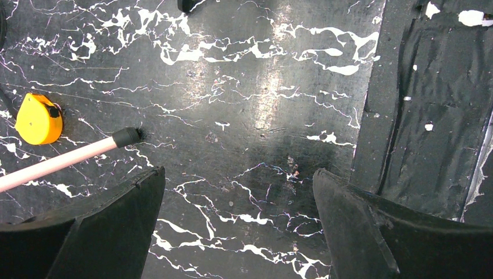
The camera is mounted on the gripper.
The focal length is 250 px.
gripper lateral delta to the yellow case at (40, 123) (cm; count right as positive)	-25.1
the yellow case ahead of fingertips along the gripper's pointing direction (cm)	13.5
